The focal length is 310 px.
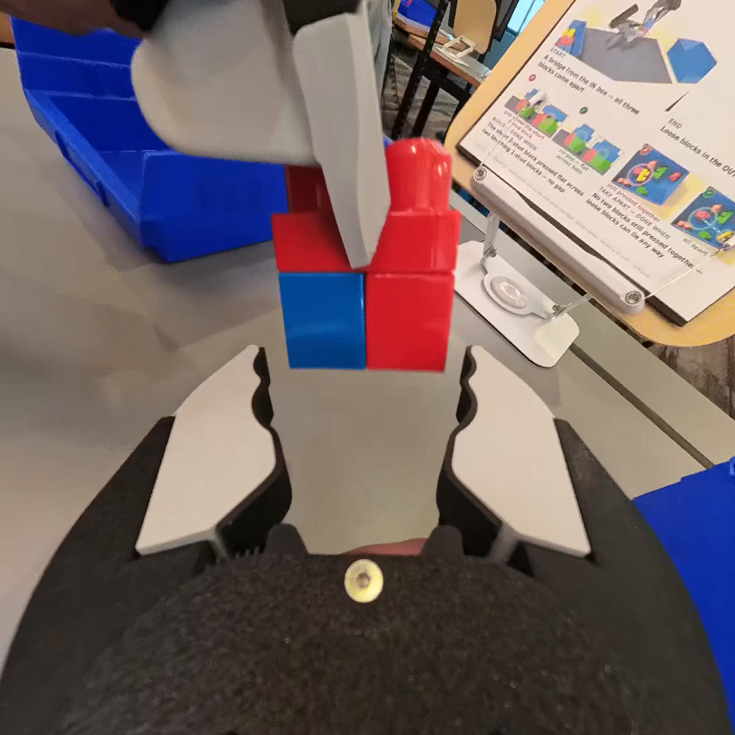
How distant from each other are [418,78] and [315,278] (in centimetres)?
320.6

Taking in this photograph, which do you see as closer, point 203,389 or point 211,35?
point 211,35

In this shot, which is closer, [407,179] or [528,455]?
[528,455]

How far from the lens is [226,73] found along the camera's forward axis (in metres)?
0.073

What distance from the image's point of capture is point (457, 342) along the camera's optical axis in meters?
0.371

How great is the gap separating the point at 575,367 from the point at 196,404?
47.5 cm

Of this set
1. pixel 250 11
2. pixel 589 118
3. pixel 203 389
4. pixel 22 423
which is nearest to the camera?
pixel 250 11

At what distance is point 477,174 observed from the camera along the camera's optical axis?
326 millimetres

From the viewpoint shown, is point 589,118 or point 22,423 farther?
point 589,118

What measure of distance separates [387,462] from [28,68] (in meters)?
0.466

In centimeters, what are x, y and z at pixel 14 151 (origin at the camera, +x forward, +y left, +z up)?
(30.4, 34.8, 21.3)

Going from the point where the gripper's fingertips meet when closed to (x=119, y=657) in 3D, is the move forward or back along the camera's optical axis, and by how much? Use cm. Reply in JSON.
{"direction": "back", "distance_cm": 10.2}

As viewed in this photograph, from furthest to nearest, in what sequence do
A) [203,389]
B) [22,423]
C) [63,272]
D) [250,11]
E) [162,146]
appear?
[162,146]
[63,272]
[22,423]
[203,389]
[250,11]

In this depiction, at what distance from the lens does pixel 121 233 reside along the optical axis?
0.293 meters

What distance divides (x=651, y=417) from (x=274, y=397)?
0.493m

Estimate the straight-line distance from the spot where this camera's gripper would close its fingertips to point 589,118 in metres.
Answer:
0.346

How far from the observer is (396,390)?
11.78 inches

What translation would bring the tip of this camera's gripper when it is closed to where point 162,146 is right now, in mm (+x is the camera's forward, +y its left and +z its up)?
(235, 251, 262)

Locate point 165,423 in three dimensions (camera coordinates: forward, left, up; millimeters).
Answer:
(84, 55, -15)

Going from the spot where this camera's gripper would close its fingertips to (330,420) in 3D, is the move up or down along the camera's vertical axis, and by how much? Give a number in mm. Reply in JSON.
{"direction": "down", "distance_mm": 54}

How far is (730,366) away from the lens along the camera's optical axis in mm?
2428

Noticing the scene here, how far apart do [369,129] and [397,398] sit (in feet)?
0.779

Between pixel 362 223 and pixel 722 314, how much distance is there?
1.169ft

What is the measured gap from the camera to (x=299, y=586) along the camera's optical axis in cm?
4.9

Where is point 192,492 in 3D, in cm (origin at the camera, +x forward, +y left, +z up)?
(6.6, 3.8, -2.7)

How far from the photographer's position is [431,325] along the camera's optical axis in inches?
4.56

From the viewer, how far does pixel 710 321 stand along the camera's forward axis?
0.271 m
